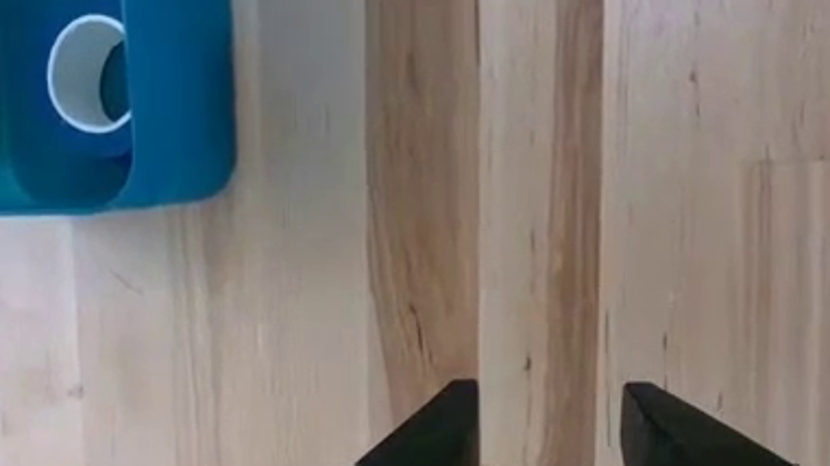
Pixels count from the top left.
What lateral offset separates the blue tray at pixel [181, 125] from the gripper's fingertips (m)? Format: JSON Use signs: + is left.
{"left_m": 0.117}

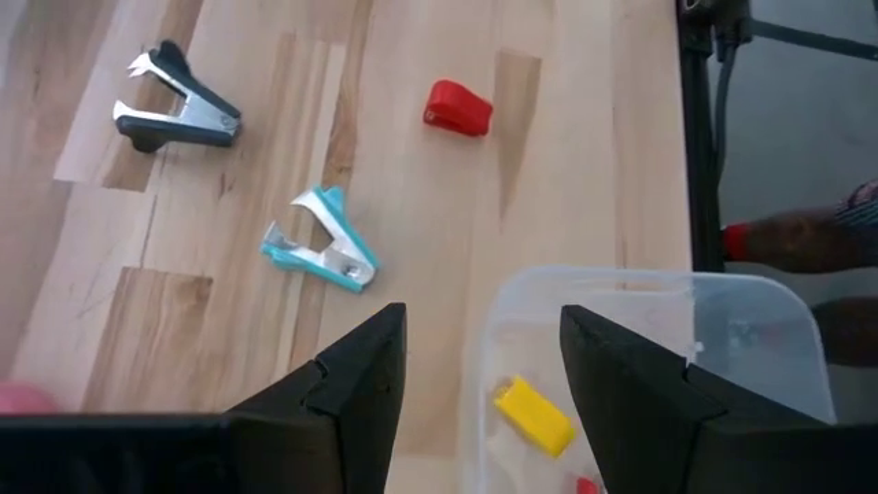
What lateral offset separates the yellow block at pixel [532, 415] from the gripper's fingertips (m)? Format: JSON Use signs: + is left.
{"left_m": -0.033}

